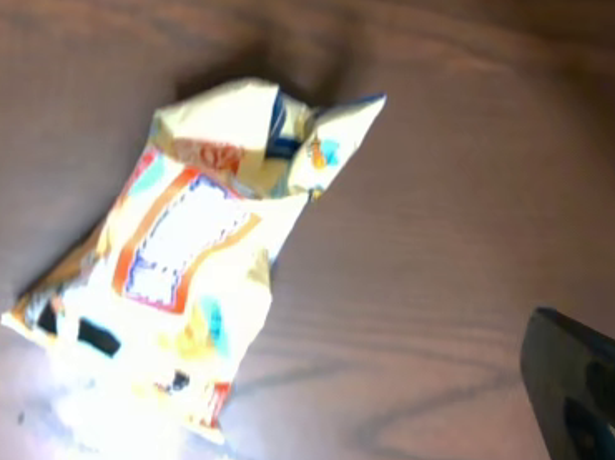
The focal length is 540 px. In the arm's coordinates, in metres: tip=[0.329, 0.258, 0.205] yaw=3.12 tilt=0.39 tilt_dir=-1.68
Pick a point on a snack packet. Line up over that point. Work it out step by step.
Snack packet: pixel (150, 303)
Going straight down, the gripper lands at: (222, 240)
Offset right in the picture ≈ -0.033 m
Offset up in the picture ≈ -0.031 m
Picture right, in the arm's axes = (cos(yaw), sin(yaw)) = (cos(3.12), sin(3.12)) = (-1.000, 0.022)
Picture up, in the arm's axes = (-sin(yaw), cos(yaw)) = (-0.022, -1.000)
Move = offset right * picture right + offset up * picture up = -0.033 * (-1.000, 0.022) + (-0.031) * (-0.022, -1.000) = (0.034, 0.030) m
Target = tip + move = (0.329, 0.258) + (0.034, 0.030) = (0.363, 0.288) m
Distance to move = sqrt(0.034^2 + 0.030^2) = 0.045 m
Lined up before moving (within 0.02 m)? 0.045 >= 0.02, so no
